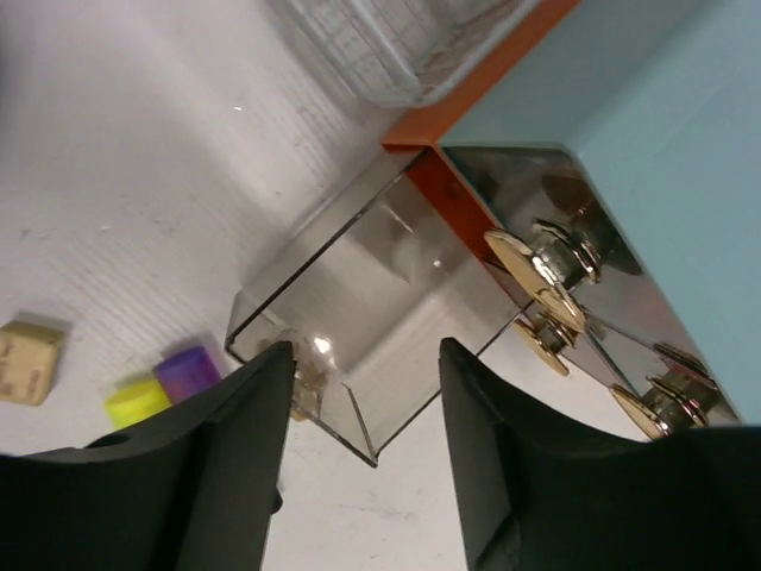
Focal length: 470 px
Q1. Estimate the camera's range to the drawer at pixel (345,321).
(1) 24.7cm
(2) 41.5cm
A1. 1

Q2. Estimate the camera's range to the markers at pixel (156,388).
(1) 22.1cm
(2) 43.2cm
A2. 1

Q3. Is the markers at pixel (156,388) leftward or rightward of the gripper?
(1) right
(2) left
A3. 2

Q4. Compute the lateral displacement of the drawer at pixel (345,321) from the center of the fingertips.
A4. 1.4cm to the left

